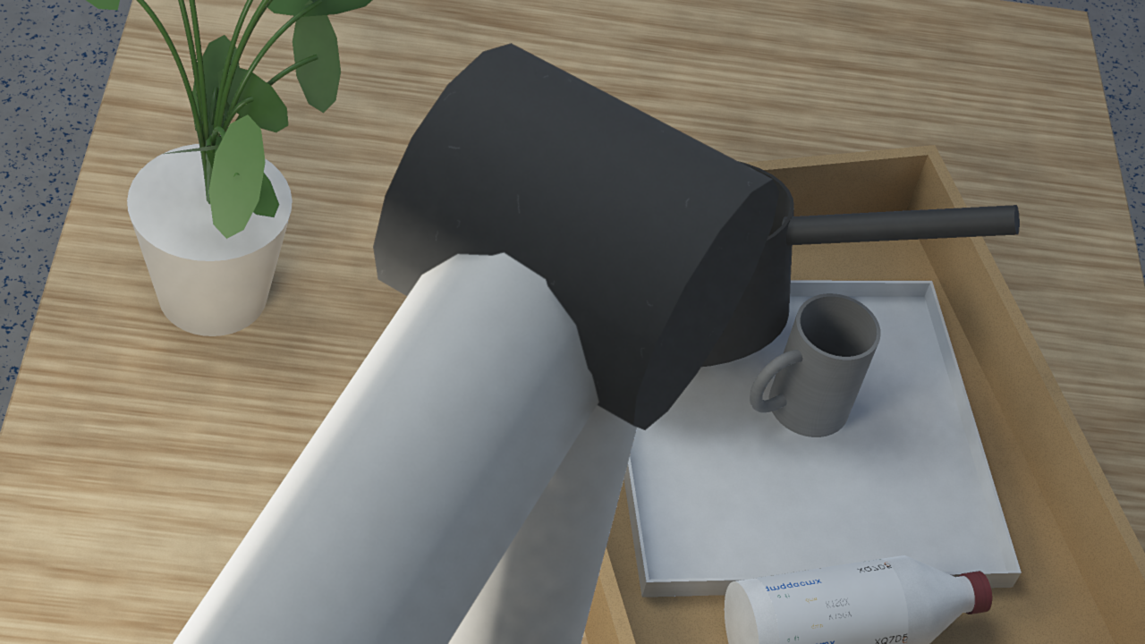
Estimate the true distance between the mug located at x=815, y=376 and the bottle located at x=853, y=604. Reply in plain English.
Answer: It's about 0.19 metres.
Estimate the distance from the camera to the bottle located at x=853, y=604. Reply in plain English.
Answer: Around 1.27 metres.
If you measured straight from the point at x=923, y=280 to the point at x=882, y=400 with a ruler, what would you get? Reply in plain English.
Answer: They're about 0.15 metres apart.
I'm checking: the point at x=945, y=618 further than 2.7 metres from the camera? Reply YES or NO.
Answer: NO.
Please verify whether the lens is less than 0.6 metres from the mug located at x=815, y=376. Reply YES or NO.
Answer: NO.
